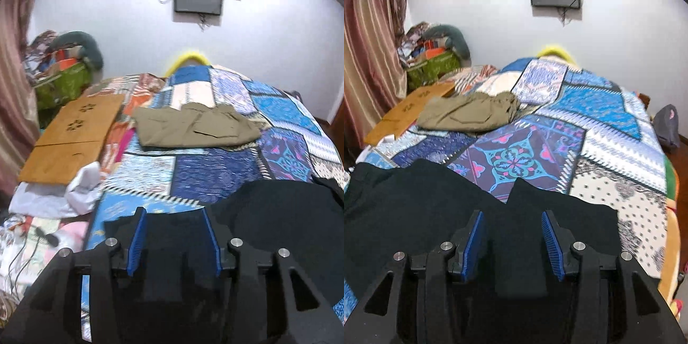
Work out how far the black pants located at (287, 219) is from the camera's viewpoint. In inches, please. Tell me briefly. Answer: 7.9 inches from the camera.
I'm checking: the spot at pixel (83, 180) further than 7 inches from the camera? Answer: yes
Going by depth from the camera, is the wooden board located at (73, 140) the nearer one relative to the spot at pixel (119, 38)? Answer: yes
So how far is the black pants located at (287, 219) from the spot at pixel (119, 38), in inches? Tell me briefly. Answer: Somewhere around 67.4 inches.
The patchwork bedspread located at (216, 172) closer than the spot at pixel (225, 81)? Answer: yes
